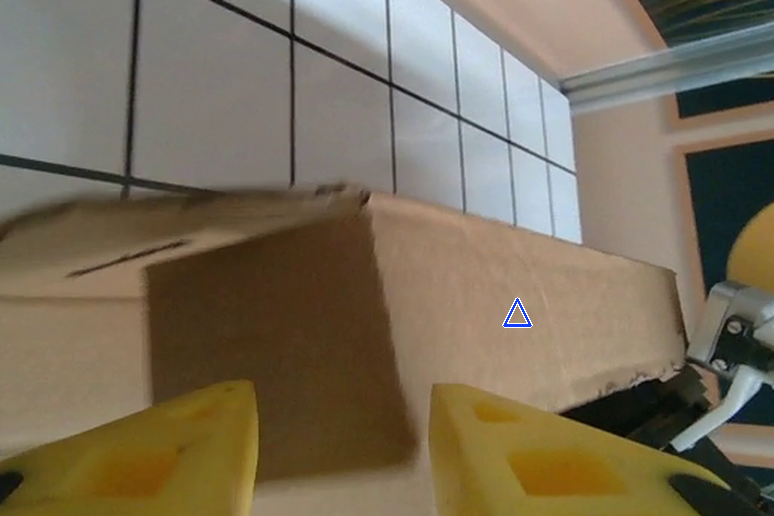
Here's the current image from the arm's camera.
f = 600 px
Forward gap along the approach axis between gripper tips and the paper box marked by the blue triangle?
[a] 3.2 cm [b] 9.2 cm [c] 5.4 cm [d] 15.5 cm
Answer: c
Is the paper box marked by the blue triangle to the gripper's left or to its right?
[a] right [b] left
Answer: a
